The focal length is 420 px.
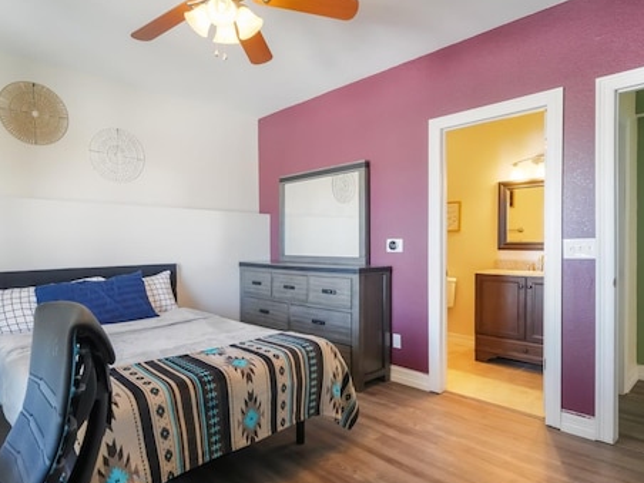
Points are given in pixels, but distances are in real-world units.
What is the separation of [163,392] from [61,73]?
9.85 feet

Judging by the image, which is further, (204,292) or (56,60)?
(204,292)

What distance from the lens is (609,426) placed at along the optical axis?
258 cm

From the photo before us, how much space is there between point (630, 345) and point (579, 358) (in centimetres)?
140

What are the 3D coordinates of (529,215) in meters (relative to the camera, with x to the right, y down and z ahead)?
(2.13, -0.27, 4.53)

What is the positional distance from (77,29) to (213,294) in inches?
102

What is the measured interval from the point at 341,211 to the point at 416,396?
1708mm

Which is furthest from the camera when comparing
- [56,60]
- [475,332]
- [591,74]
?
[475,332]

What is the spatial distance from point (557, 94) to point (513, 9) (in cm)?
61

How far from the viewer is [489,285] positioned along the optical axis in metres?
4.23

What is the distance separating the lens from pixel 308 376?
2.27 m

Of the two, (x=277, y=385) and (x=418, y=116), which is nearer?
(x=277, y=385)

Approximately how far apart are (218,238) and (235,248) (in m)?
0.24

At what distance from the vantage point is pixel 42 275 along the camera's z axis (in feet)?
10.0

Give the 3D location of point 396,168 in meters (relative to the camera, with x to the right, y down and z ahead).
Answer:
(0.62, -0.61, 3.57)

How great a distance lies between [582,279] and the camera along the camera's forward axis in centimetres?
267

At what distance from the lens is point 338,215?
13.0ft

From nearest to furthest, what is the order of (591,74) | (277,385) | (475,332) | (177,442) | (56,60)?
(177,442) < (277,385) < (591,74) < (56,60) < (475,332)

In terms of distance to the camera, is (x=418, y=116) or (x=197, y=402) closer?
(x=197, y=402)

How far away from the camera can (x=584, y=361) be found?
8.77 ft

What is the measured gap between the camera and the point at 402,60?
11.3ft

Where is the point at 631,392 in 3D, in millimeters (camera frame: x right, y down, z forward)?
(2378, 1169, 3463)

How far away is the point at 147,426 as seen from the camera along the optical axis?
162 centimetres
